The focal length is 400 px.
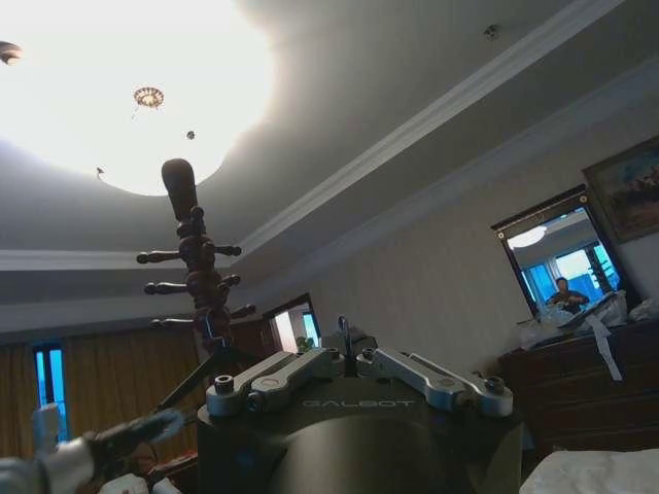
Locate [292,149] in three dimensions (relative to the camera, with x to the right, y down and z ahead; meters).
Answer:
(-0.217, -0.704, 2.823)

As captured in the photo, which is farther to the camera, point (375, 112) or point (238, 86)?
point (375, 112)

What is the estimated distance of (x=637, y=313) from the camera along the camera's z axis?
8.246ft

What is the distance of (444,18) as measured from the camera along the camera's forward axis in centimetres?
204.3

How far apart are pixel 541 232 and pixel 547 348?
0.965 m

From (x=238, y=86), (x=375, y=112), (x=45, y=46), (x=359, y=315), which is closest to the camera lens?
(x=45, y=46)

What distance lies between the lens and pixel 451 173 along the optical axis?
12.280 ft

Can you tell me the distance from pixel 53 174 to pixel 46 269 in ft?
4.041

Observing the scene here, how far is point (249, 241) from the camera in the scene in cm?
416.5

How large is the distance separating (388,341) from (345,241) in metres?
1.226

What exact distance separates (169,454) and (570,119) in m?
5.230

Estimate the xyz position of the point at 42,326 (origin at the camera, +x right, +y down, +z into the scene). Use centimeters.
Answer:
(-267.5, 73.1, 379.8)

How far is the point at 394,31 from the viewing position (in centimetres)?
203.0

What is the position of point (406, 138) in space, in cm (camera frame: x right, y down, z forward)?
(60.6, -82.5, 296.7)

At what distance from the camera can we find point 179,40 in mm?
1701

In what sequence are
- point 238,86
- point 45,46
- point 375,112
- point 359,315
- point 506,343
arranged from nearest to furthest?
point 45,46
point 238,86
point 375,112
point 506,343
point 359,315

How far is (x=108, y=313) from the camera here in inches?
168.44

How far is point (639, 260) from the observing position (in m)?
2.821

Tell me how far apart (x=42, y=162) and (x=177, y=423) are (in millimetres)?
2151

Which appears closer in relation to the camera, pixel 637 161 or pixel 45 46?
pixel 45 46

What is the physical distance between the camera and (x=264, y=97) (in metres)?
2.213

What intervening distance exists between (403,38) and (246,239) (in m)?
2.631

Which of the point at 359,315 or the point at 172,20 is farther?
the point at 359,315
